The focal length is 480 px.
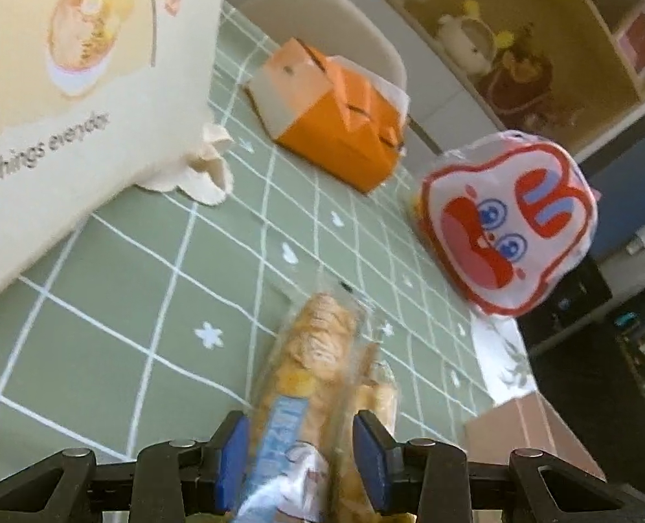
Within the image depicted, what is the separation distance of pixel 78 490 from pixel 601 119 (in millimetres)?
1651

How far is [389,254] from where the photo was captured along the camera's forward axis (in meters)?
0.46

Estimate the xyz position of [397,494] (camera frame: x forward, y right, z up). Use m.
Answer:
(0.094, 0.017, -0.050)

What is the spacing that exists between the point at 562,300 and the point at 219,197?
2340 mm

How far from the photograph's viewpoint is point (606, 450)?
1728 mm

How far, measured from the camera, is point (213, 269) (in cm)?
24.4

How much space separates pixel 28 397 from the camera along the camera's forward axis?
12.9 centimetres

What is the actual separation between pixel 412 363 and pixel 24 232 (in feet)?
0.96

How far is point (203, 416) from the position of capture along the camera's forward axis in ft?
0.60

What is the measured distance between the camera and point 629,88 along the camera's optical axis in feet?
4.15

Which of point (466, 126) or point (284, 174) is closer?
point (284, 174)

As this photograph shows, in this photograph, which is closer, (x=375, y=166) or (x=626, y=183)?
(x=375, y=166)

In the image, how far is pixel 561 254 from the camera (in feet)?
1.79

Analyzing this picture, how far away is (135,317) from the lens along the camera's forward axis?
0.19 m

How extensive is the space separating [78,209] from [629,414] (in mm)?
2232

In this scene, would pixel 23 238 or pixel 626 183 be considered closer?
pixel 23 238

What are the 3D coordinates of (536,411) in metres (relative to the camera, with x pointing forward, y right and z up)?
(0.329, 0.163, -0.110)
